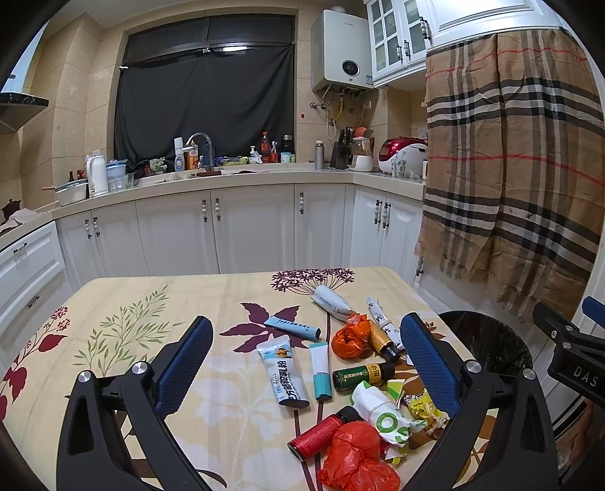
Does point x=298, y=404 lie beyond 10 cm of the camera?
yes

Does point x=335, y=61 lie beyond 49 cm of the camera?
yes

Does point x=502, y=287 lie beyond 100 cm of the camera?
no

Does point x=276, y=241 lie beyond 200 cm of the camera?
no

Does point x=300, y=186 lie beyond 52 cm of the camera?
yes

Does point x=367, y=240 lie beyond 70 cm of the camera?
yes

